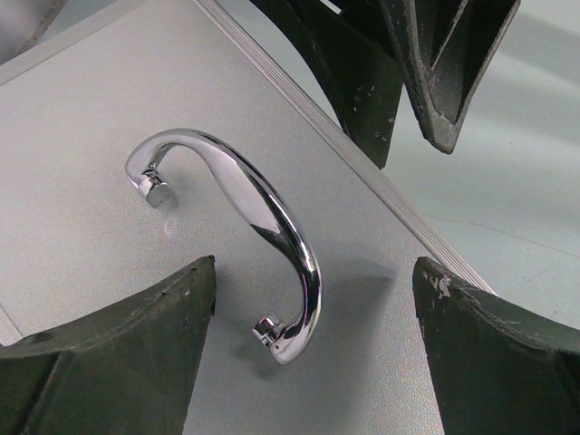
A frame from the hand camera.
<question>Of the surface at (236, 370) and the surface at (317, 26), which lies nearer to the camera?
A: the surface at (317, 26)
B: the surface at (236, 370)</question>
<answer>B: the surface at (236, 370)</answer>
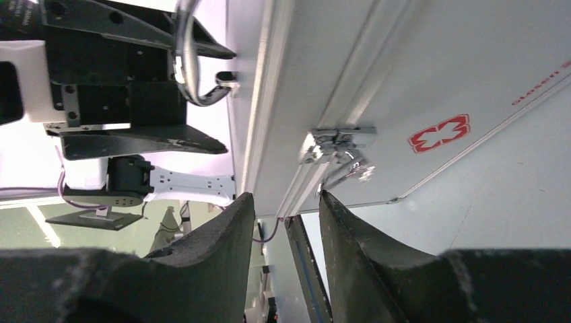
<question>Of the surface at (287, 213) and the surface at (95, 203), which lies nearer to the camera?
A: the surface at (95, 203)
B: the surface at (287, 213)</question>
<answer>B: the surface at (287, 213)</answer>
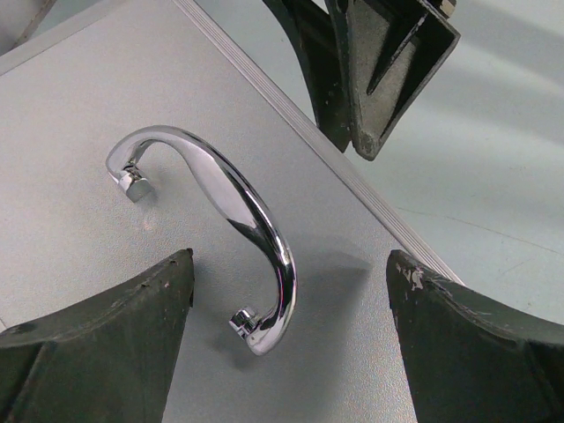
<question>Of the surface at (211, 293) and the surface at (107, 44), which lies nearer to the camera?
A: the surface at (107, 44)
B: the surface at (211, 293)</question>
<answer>B: the surface at (211, 293)</answer>
